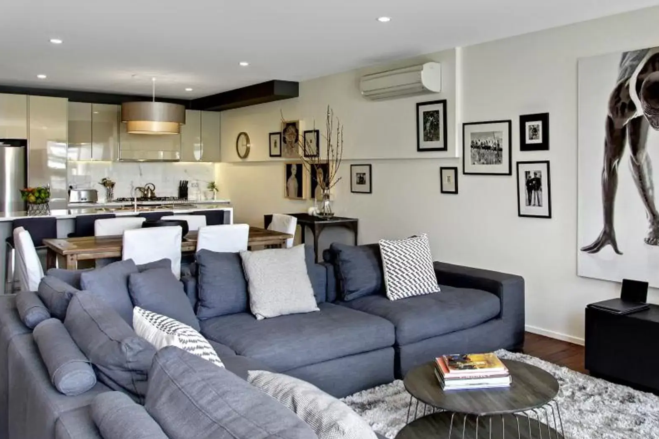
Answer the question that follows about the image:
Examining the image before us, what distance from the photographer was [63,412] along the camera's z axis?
189 centimetres

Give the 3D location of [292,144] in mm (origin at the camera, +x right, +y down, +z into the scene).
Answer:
(-441, -967, 7869)

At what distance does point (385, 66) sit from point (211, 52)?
5.65ft

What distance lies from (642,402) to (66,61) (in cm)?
590

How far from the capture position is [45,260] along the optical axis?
650 centimetres

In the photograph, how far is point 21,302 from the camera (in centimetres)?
307

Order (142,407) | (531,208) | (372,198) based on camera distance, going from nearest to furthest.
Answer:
(142,407) < (531,208) < (372,198)

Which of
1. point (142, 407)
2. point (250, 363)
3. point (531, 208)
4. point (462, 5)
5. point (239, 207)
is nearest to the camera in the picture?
point (142, 407)

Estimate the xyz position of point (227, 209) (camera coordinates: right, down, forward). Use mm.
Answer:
(-1182, -137, 7501)

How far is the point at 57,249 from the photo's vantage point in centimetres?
544

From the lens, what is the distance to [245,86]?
8226 mm

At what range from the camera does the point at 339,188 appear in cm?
722

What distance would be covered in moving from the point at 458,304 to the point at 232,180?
611cm

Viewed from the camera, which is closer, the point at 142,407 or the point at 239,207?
the point at 142,407

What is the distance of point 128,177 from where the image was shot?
9.53 m

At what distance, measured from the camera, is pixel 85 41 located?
17.8 feet

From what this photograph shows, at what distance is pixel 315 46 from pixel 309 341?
299 cm

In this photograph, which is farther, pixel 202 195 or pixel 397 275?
pixel 202 195

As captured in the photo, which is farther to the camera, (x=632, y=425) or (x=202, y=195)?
(x=202, y=195)

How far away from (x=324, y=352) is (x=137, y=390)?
165cm

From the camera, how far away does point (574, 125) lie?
14.8ft

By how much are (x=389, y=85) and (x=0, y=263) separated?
4.26 m

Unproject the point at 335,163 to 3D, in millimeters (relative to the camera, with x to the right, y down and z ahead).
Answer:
(93, -658, 7176)
